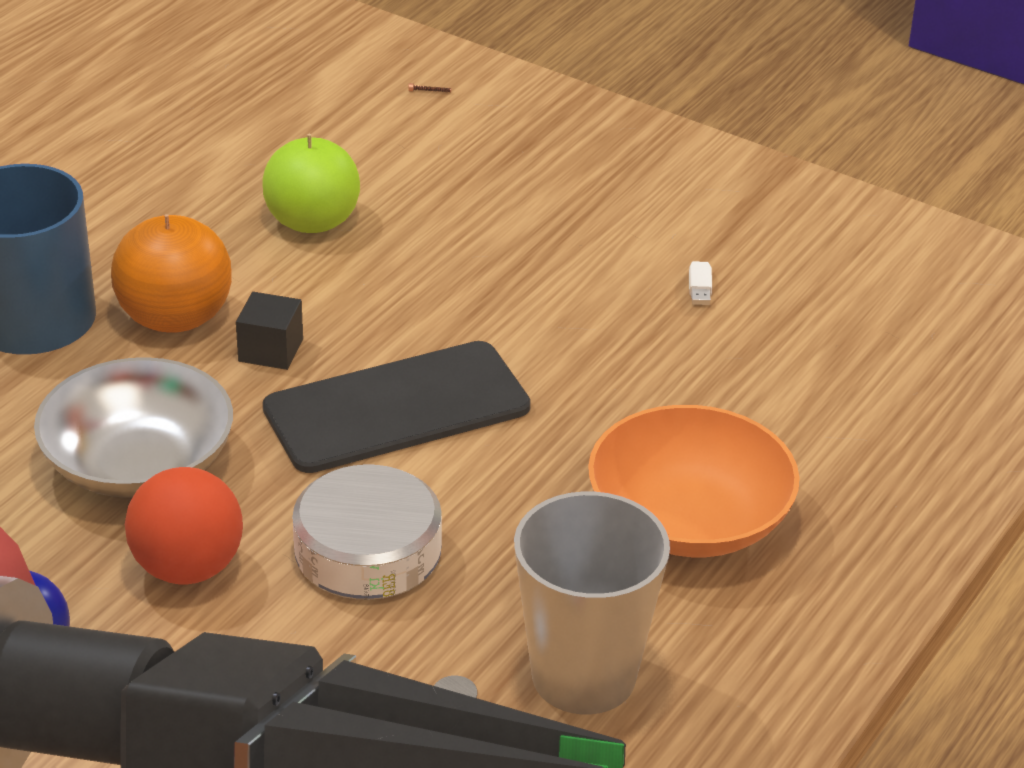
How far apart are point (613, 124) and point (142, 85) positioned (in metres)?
0.355

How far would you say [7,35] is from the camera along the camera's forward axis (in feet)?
5.850

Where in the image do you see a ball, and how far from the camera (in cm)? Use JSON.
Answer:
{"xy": [183, 525], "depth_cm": 127.2}

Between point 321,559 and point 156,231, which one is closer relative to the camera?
point 321,559

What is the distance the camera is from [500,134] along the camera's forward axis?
66.51 inches

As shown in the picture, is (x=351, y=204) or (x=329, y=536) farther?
(x=351, y=204)

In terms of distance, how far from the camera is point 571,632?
47.04 inches

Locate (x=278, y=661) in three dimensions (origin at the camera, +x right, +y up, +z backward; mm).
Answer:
(-92, -109, -904)

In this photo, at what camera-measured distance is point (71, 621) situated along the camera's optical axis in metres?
1.290

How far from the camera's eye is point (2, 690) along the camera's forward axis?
2.958 ft

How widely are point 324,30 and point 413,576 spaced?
0.633m

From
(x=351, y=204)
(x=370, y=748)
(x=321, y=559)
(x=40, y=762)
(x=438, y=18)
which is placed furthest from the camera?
(x=438, y=18)

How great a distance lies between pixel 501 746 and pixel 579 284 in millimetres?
722

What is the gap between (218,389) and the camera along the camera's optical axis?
4.589 ft

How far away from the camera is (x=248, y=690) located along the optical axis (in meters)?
0.869

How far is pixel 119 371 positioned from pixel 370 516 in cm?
21.1

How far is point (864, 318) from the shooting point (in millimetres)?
1525

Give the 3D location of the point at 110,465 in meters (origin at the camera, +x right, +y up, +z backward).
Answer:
(-0.242, -0.049, -1.387)

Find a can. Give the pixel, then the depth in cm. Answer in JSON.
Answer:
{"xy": [367, 532], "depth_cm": 130.1}
